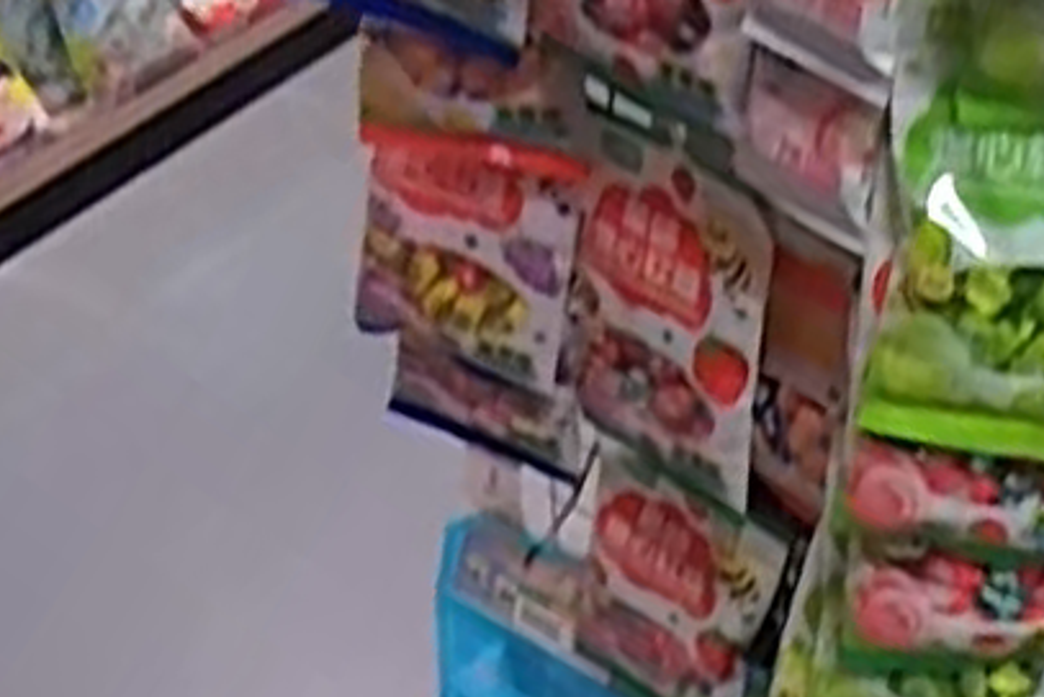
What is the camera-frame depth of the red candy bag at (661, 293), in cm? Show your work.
Opposite edges: (610, 124), (744, 510)
Physical span parallel to the image plane ≈ 20.3 cm
Span in the image = √((744 − 610)² + (510 − 124)²) = 409 px
Focal length ≈ 1700 px
Depth = focal length × physical span / span in the image = 1700 × 20.3 / 409 = 84.4 cm
